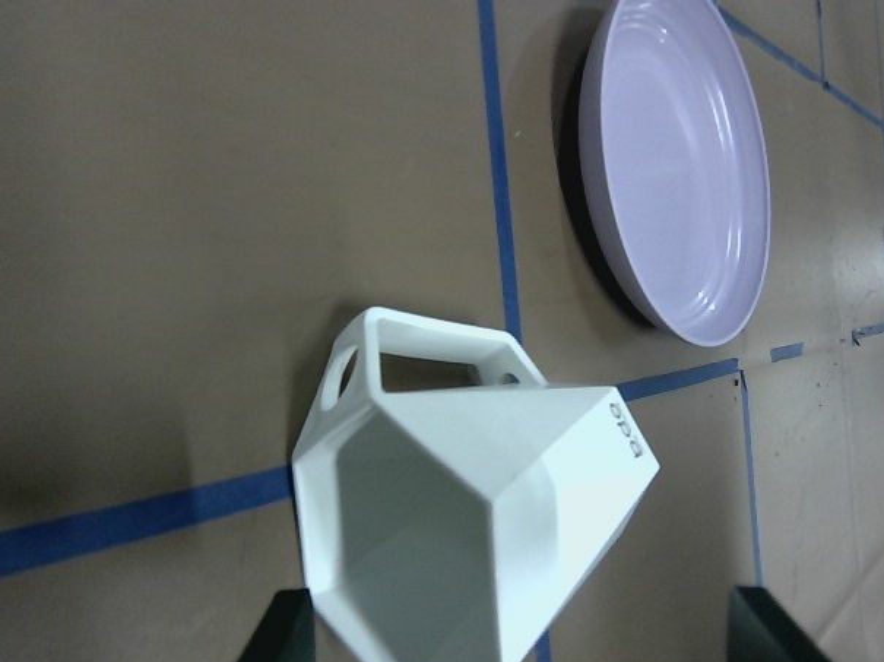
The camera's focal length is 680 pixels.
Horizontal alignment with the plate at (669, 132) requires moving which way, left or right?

right

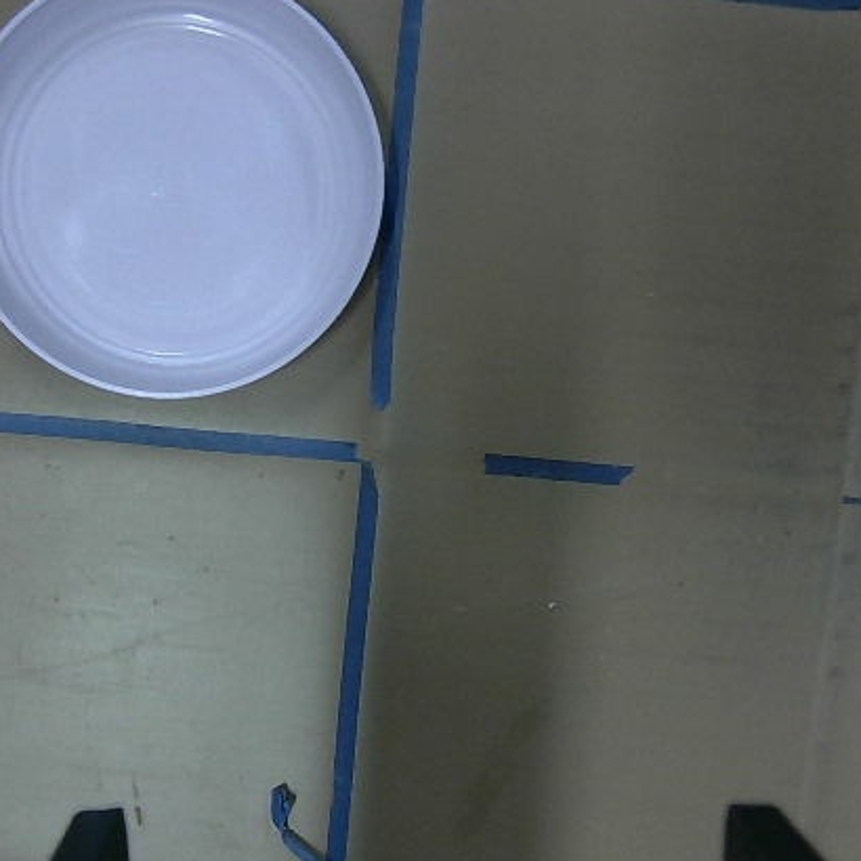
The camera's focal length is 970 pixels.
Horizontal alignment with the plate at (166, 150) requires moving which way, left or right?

left

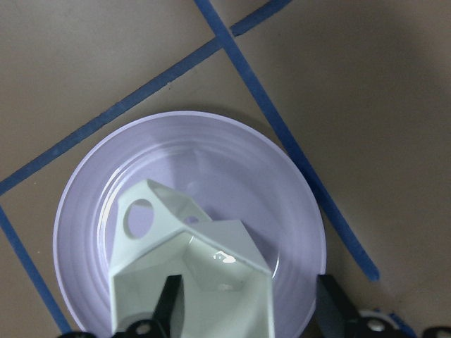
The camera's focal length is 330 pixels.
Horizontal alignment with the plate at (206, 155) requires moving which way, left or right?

left

